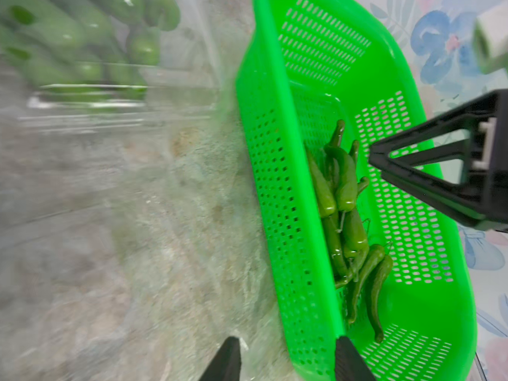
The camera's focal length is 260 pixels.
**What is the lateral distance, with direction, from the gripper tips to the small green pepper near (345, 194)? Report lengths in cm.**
It's 5.6 cm right.

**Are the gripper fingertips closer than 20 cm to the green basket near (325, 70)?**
No

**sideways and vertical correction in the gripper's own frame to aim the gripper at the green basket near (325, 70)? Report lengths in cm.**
The gripper should go 4.9 cm right and 8.0 cm up.

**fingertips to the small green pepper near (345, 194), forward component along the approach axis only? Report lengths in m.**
It's 0.161 m.

